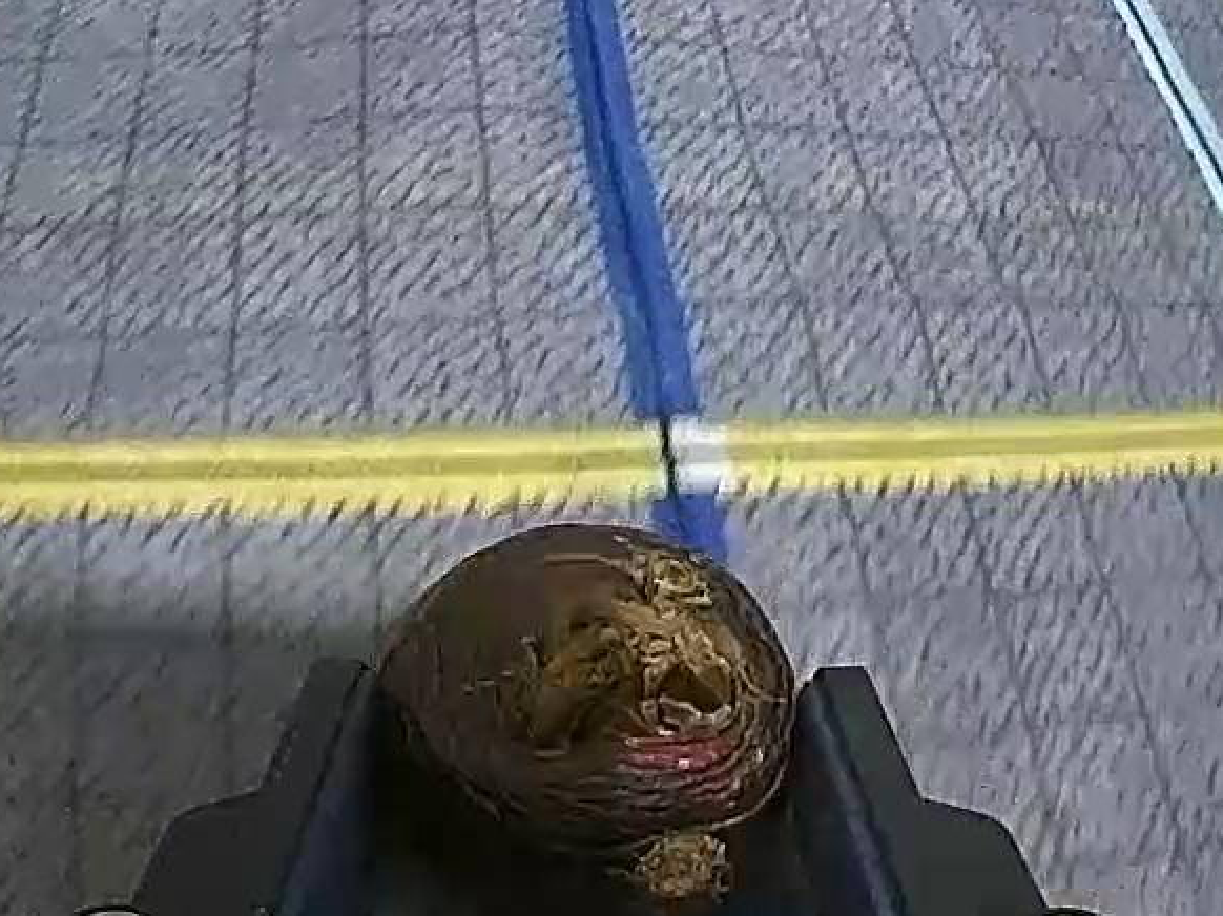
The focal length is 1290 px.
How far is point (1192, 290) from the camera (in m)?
0.178
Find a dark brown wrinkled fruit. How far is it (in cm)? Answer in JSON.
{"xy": [583, 688], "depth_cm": 10.1}
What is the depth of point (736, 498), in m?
0.148
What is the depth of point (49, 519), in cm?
13.5
